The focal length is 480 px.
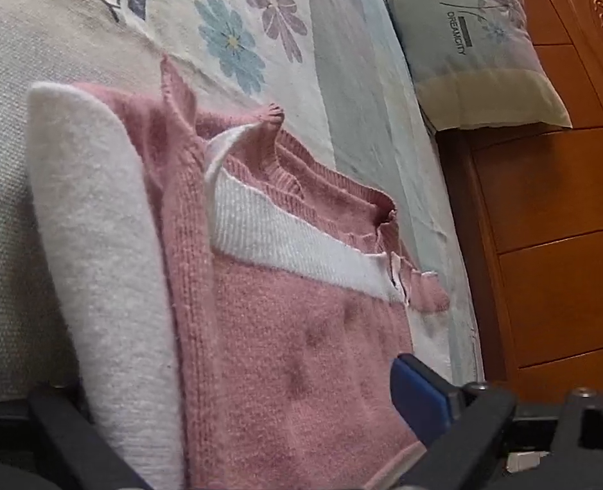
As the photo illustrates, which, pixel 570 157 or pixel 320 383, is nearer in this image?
pixel 320 383

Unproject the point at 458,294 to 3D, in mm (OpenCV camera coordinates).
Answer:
(277, 86, 814)

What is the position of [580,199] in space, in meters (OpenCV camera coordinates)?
(0.653, -0.107, 0.989)

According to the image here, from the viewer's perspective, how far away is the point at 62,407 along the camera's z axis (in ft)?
0.277

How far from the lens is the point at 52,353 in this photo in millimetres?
115

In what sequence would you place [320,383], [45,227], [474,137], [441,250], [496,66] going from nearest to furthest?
[45,227] → [320,383] → [441,250] → [496,66] → [474,137]

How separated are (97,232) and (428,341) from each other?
414mm

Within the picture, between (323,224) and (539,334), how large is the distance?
864 millimetres

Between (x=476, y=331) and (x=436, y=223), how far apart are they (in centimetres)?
27.5

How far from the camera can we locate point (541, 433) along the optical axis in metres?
0.088

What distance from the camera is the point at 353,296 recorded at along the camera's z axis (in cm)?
27.7

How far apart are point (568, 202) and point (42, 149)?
1127 millimetres

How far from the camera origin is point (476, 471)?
0.073 meters

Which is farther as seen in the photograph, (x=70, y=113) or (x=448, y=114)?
(x=448, y=114)

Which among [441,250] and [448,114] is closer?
[441,250]

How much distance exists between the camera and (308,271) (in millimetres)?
234

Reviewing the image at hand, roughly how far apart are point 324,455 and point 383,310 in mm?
143

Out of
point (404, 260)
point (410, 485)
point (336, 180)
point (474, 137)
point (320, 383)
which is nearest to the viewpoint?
point (410, 485)

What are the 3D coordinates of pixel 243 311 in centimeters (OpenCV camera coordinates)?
(-2.2, 2.5, 18.3)

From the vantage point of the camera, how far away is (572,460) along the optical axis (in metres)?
0.066

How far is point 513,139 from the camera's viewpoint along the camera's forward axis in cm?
105.6

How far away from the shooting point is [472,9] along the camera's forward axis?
90.6 centimetres

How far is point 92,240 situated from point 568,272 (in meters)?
1.084
